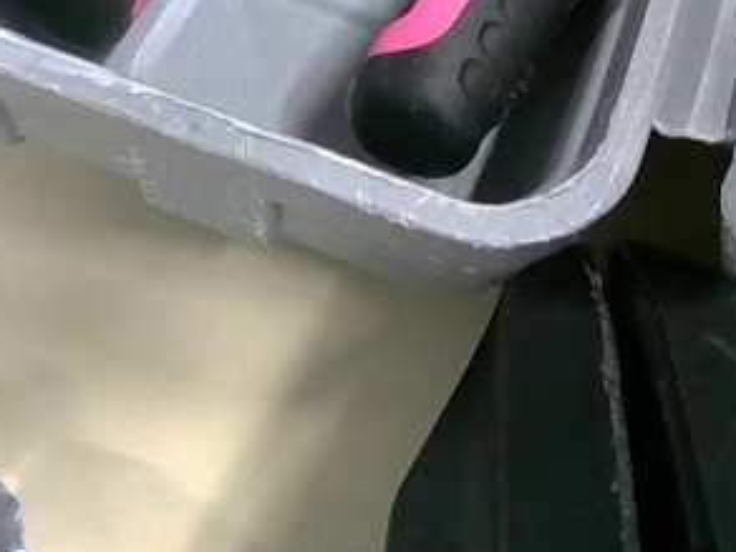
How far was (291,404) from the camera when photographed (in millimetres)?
99

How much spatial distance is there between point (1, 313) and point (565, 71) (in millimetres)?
61

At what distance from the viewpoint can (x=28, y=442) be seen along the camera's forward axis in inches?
3.92

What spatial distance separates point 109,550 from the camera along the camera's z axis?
0.311 feet

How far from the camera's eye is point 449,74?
0.084 m

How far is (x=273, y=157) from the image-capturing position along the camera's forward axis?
0.080m

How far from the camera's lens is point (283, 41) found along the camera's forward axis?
3.96 inches

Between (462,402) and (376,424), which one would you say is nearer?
(462,402)

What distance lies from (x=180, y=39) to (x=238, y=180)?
0.023m

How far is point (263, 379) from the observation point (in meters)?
0.100

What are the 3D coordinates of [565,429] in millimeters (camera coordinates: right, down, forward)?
(13, 10, 66)

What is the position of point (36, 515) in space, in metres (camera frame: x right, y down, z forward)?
(-0.029, 0.021, 0.096)

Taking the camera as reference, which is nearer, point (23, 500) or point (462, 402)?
point (462, 402)

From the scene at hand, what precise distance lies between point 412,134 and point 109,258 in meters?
0.037

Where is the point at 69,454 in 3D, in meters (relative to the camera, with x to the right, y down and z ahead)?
(-0.027, 0.016, 0.099)

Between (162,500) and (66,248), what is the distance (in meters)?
0.028

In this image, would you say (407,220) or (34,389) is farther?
(34,389)

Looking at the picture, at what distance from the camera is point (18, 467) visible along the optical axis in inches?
3.87

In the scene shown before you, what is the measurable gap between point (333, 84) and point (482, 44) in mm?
18

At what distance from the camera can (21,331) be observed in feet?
0.342
